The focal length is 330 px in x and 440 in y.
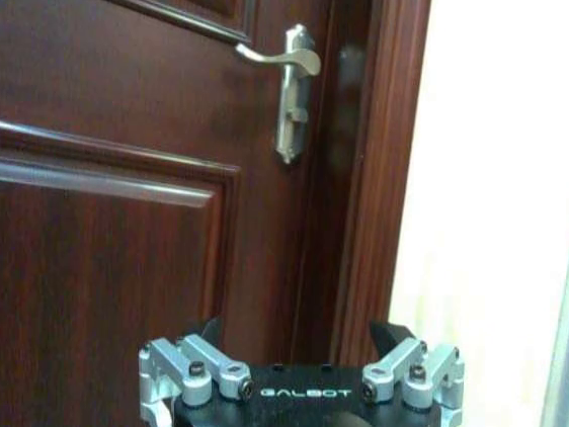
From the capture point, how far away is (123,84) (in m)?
0.39

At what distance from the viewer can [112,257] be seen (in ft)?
1.34

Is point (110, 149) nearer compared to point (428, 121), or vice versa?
point (110, 149)

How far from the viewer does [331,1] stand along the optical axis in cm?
51.0

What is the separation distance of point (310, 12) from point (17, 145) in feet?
1.30

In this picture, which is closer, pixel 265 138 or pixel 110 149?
pixel 110 149

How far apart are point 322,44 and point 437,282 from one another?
0.34 metres

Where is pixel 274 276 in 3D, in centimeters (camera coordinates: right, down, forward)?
(-1.5, 7.4, 51.2)

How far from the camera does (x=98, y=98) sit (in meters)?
0.38

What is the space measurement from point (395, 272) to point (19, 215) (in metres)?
0.47

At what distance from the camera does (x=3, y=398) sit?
1.222 feet

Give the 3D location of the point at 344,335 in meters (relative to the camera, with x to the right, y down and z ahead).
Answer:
(0.084, 0.127, 0.457)

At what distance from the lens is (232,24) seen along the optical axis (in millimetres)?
437

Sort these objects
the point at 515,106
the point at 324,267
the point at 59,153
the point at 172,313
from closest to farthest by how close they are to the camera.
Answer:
the point at 59,153 < the point at 172,313 < the point at 324,267 < the point at 515,106

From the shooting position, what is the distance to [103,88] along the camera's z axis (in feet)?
1.26

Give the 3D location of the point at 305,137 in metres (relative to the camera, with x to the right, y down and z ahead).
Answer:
(0.032, -0.088, 0.510)

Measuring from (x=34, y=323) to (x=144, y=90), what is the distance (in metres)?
0.24

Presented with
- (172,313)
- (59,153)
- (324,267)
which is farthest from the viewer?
(324,267)

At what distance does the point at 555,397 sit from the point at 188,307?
75.5 cm

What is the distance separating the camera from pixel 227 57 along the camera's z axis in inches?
17.67

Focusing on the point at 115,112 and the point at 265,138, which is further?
the point at 265,138

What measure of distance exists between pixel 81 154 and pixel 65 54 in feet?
0.27

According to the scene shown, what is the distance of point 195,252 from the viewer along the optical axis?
454 millimetres
